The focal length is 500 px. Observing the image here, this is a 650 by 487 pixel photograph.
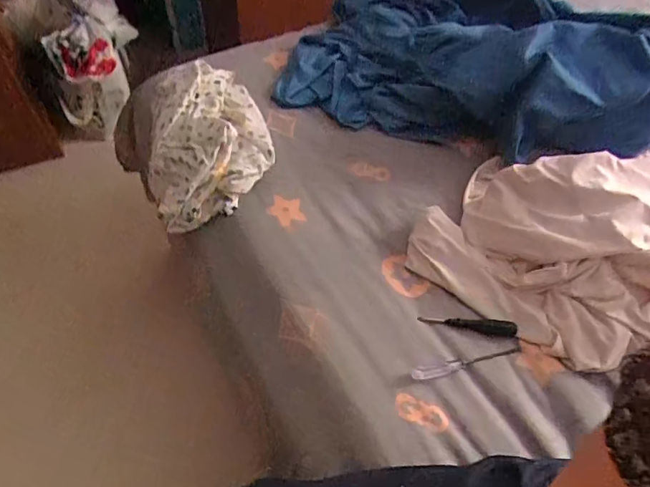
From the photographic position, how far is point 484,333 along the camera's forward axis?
1.801ft

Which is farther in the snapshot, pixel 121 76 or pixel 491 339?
pixel 121 76

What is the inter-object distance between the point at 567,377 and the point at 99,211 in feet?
4.693

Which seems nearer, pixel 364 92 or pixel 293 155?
pixel 293 155

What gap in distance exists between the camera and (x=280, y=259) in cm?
58.3

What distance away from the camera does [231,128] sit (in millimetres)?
617

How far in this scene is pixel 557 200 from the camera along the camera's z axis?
56.1 cm

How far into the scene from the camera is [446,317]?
0.554 meters

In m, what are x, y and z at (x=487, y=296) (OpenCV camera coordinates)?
(0.181, 0.059, 0.560)

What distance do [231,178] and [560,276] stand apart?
1.296 ft

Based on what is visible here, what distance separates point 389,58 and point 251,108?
0.213m

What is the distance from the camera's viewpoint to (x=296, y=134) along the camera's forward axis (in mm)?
740

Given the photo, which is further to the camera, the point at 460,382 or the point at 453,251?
the point at 453,251

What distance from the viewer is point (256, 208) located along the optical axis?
0.625m

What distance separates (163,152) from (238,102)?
138 mm

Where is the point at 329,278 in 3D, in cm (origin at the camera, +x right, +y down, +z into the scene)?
(0.5, 4.0, 58.1)

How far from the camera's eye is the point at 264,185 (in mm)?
644

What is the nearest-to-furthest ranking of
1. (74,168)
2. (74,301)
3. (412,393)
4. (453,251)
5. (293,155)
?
(412,393), (453,251), (293,155), (74,168), (74,301)

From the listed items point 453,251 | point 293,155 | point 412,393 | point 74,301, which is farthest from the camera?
point 74,301

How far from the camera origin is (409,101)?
75.7cm

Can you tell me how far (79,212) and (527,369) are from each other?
4.628 ft

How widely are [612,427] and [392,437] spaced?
256 mm

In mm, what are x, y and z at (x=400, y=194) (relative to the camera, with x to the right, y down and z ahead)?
(100, -64, 659)
